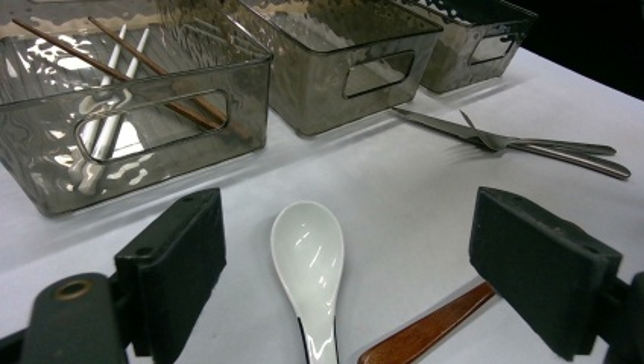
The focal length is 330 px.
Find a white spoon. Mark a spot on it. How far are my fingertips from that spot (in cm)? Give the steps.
Where the fingertips would meet: at (349, 203), depth ≈ 11.4 cm
White spoon: at (307, 254), depth ≈ 18.8 cm
Forward = object depth - fingertip depth = 18.8 - 11.4 = 7.4 cm
Right of the fingertips ≈ -1.8 cm
Down from the fingertips ≈ 3.4 cm
Total distance = √(forward² + right² + down²) = √(7.4² + (-1.8)² + 3.4²) = 8.3 cm
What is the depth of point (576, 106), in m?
0.404
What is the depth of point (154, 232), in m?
0.072
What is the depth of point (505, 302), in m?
0.197
